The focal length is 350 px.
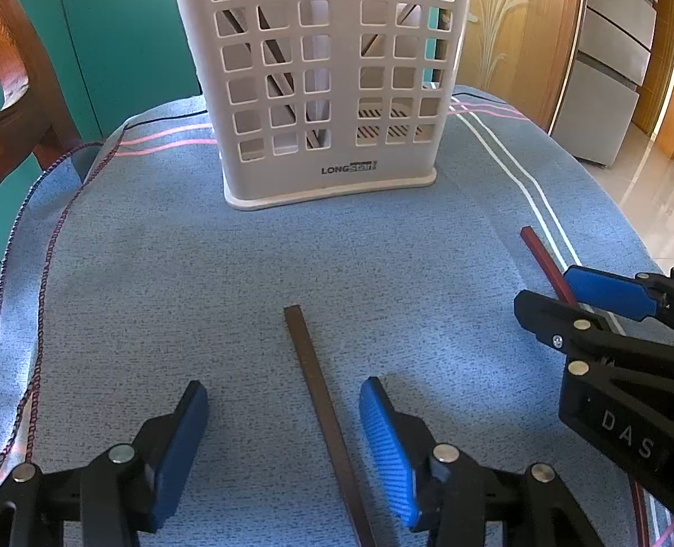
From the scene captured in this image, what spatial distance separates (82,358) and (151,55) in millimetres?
1220

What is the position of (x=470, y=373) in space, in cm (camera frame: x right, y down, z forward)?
(5.6, 3.9, 13.2)

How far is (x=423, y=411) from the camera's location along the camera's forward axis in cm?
12.2

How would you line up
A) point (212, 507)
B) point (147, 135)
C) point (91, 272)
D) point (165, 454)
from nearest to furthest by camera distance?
point (165, 454), point (212, 507), point (91, 272), point (147, 135)

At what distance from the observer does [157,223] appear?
0.175 meters

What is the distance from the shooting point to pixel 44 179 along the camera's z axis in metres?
0.177

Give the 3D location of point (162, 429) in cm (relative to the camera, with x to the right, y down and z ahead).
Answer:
(-4.6, 4.2, 7.8)

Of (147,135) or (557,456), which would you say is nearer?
(557,456)

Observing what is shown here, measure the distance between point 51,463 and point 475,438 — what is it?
0.164m

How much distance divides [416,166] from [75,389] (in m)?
0.217

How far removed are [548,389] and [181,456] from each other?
0.475 feet

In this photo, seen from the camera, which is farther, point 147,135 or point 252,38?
point 147,135

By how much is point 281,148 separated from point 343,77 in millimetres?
51

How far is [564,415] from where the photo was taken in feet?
0.271

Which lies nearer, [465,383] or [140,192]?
[465,383]

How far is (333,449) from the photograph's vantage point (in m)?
0.110

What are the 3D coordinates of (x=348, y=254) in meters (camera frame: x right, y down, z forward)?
(0.006, -0.009, 0.171)

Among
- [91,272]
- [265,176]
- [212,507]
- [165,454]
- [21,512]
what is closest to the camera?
[21,512]

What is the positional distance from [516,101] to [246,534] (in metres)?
1.015

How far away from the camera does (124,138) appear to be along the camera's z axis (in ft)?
0.733

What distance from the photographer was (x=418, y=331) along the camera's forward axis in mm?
144

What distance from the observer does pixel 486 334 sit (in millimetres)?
144

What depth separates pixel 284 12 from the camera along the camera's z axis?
11.7cm
